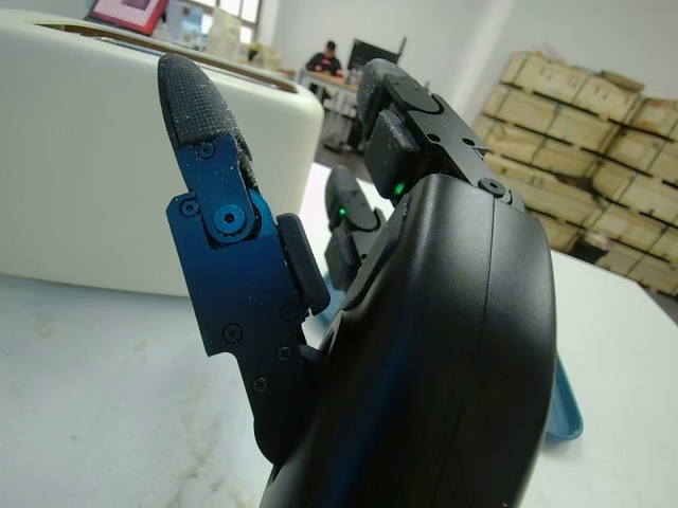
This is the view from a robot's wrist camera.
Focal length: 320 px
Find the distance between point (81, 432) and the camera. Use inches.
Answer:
Approximately 4.4in
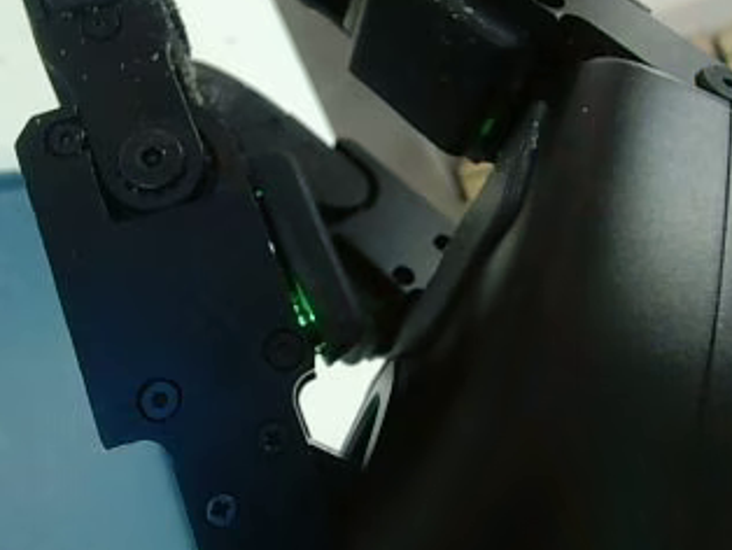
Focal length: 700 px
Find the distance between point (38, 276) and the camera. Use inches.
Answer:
Approximately 12.4in
